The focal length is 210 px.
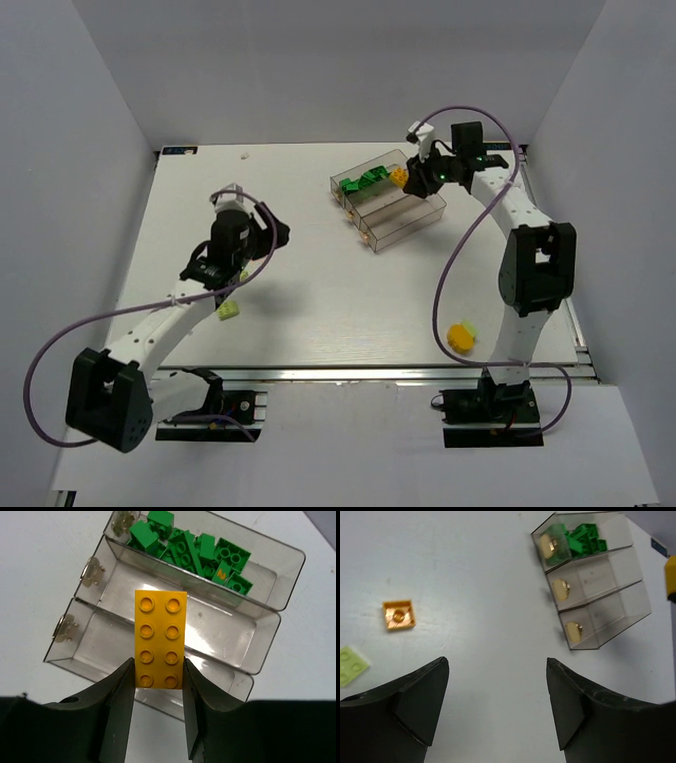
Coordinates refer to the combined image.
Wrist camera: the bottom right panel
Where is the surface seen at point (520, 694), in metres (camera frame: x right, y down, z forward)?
(0.026, 0.092, 0.339)

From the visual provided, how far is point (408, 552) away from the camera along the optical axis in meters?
0.274

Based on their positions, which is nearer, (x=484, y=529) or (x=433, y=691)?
(x=433, y=691)

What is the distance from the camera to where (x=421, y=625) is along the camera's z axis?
274mm

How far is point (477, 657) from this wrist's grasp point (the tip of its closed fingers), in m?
0.163

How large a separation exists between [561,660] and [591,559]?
0.225 meters

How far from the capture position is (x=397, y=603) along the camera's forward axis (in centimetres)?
24.3

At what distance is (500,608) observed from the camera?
337mm

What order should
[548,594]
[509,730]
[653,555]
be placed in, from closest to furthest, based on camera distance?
[509,730], [548,594], [653,555]

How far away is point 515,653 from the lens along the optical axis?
34.2cm

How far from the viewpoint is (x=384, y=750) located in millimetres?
74

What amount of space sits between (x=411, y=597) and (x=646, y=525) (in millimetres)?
686

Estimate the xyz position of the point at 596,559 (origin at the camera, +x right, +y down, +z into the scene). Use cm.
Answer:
(19.8, -17.1, 44.2)

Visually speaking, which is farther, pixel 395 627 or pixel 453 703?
pixel 453 703

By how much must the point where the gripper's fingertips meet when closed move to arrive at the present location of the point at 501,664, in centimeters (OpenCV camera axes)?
(0.1, 2.3, 17.8)

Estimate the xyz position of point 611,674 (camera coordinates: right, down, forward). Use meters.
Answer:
(0.243, 0.081, 0.464)

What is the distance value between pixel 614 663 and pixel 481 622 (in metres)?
0.339

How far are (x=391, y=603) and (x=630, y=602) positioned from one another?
508 millimetres

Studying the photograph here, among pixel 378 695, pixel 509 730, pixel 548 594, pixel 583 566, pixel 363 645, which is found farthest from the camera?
pixel 583 566

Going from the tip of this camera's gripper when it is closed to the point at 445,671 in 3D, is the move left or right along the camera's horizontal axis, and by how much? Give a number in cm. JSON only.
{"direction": "left", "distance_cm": 3.5}

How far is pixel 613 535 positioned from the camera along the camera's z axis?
47.5cm

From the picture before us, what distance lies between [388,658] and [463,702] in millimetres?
114

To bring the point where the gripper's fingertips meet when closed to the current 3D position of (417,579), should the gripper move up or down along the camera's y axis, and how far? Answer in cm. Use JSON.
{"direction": "up", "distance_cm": 9.8}

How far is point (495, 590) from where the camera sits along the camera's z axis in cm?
33.5

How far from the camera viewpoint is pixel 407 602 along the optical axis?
0.810 feet

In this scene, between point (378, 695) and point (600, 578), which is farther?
point (600, 578)

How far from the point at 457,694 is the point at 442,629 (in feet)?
0.303
